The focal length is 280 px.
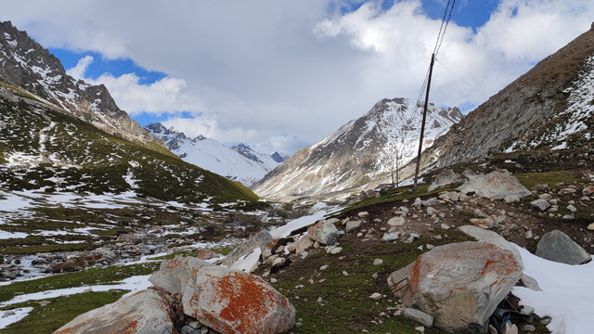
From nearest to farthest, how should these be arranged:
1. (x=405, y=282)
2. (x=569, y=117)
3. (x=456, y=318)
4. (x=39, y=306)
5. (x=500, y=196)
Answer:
(x=456, y=318) < (x=405, y=282) < (x=39, y=306) < (x=500, y=196) < (x=569, y=117)

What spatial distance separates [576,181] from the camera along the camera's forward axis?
23.5 m

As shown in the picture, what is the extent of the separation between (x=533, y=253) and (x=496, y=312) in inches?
348

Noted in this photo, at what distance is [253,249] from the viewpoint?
1219 inches

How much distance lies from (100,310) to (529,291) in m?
18.3

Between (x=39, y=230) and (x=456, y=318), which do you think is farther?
(x=39, y=230)

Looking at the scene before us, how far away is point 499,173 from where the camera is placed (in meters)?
24.6

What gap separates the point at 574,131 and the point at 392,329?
297ft

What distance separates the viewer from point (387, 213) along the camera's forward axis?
23.7 meters

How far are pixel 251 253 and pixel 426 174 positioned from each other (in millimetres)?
59972

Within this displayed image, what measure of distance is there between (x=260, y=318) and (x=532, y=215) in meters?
21.4

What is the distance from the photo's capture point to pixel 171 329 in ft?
30.0

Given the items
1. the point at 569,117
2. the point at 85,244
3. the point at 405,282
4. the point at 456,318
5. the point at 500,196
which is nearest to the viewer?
the point at 456,318

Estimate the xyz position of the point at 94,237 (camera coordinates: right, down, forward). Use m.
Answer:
(-45.57, 15.75, 61.91)

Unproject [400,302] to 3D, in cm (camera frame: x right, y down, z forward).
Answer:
(491, 645, 1307)

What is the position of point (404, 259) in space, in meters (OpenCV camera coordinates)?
(6.63, 5.71, 17.03)

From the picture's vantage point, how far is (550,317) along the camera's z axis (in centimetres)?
1133

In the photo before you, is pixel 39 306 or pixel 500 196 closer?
pixel 39 306

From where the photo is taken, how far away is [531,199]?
72.4ft

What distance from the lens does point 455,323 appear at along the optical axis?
10930 millimetres

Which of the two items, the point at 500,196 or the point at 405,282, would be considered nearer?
the point at 405,282

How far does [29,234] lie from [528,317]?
77.7 m

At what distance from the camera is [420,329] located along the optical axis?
11.1m
